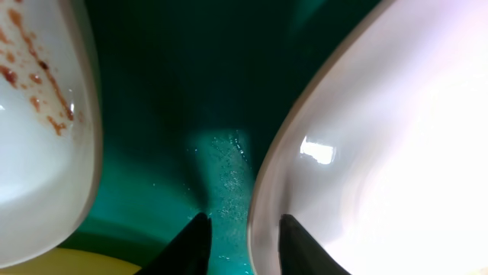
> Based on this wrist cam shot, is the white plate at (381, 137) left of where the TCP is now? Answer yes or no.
No.
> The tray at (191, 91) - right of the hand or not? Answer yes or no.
No.
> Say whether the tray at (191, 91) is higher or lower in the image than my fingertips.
In the image, the tray at (191, 91) appears higher than the fingertips.
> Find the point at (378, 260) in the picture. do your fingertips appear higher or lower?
The fingertips are higher in the picture.
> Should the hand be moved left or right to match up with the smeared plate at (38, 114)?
I'd say left.
